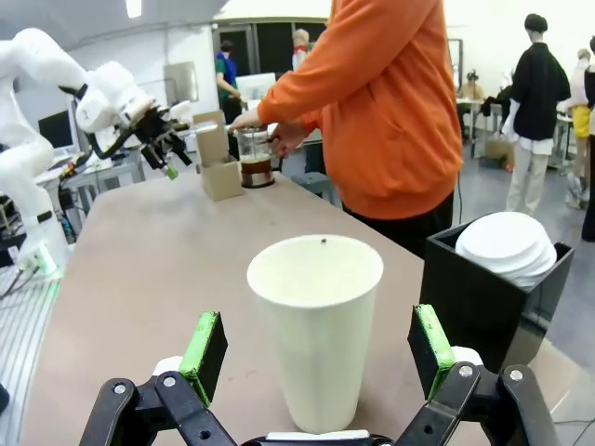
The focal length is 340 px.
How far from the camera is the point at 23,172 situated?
70.0 centimetres

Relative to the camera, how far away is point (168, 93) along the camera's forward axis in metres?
5.778

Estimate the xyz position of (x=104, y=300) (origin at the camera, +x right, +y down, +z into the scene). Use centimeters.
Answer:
(-31.1, 11.3, 47.9)

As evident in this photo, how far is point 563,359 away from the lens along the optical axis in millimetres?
286

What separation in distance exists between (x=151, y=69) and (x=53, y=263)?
5.967 m

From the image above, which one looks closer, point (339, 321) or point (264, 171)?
point (339, 321)

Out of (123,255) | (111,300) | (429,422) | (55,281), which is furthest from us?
(55,281)

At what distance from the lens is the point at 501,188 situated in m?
3.381

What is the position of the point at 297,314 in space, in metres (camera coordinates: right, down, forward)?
(0.000, 0.048, 0.189)

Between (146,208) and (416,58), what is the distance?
757 millimetres

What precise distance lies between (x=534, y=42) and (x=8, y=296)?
10.409 feet

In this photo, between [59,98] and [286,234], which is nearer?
[286,234]

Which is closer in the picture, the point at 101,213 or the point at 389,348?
the point at 389,348

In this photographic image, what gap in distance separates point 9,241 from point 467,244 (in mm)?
2549

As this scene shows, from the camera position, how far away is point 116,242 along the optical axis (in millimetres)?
677

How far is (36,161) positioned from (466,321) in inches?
41.72

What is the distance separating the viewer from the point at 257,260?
239 mm

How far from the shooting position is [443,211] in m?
0.746

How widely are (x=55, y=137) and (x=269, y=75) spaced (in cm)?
348.3

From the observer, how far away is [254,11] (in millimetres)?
5690

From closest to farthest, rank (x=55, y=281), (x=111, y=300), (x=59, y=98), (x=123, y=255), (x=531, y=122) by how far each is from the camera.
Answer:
(x=111, y=300), (x=123, y=255), (x=55, y=281), (x=531, y=122), (x=59, y=98)

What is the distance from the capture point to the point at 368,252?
23.3cm

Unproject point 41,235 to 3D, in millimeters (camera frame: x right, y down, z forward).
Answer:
(-752, 14, 797)
